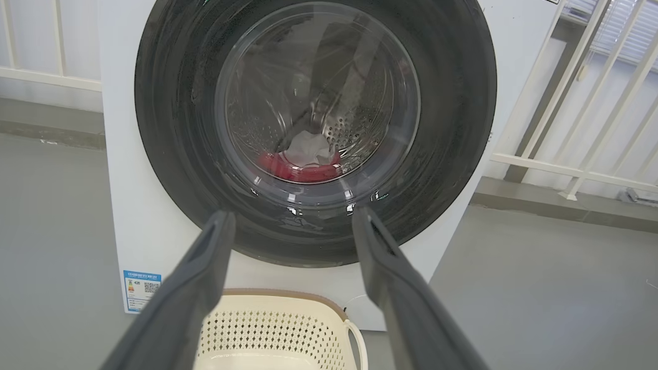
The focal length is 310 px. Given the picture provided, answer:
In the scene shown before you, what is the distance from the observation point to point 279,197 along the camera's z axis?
46.6cm

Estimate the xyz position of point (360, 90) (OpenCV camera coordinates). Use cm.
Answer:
(4.4, -13.5, 43.0)

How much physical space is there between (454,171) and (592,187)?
116.9 centimetres

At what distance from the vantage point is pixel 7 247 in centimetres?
60.1

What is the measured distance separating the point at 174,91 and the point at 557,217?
1.449m

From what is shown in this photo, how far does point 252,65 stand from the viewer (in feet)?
1.255

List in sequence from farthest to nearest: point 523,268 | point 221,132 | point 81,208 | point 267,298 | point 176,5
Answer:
1. point 523,268
2. point 81,208
3. point 267,298
4. point 221,132
5. point 176,5

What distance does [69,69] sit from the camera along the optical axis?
0.887 meters

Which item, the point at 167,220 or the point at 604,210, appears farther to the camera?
the point at 604,210

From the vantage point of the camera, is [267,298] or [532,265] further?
[532,265]

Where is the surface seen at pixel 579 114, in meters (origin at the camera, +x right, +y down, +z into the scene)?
(0.875, -0.245, 1.092)

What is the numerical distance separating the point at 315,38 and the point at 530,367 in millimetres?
787

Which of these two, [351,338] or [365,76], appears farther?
[351,338]

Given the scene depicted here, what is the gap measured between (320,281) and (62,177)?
2.851 feet

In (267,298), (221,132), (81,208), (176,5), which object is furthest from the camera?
(81,208)

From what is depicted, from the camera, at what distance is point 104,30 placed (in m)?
0.313

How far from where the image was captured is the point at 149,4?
30.4cm

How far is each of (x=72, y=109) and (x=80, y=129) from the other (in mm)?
160

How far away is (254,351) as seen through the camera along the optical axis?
22.17 inches

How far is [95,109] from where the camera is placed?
3.325 feet

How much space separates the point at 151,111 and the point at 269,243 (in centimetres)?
24.2

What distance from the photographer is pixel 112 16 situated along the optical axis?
1.005 ft

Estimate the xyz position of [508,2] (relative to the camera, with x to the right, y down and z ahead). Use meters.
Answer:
(0.225, -0.228, 0.376)
